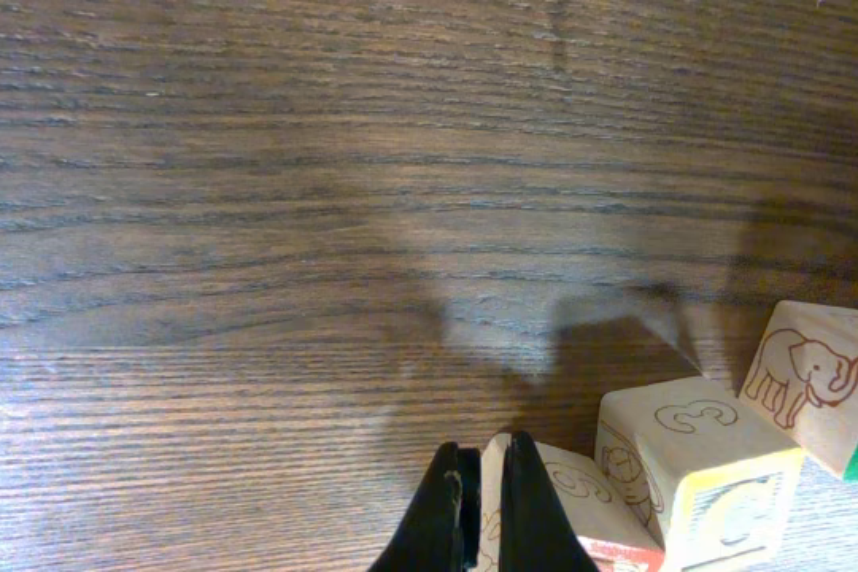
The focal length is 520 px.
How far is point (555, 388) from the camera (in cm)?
11.9
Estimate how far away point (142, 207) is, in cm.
8.4
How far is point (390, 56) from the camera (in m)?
0.09
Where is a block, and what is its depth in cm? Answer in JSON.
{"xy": [698, 461], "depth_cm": 10.0}
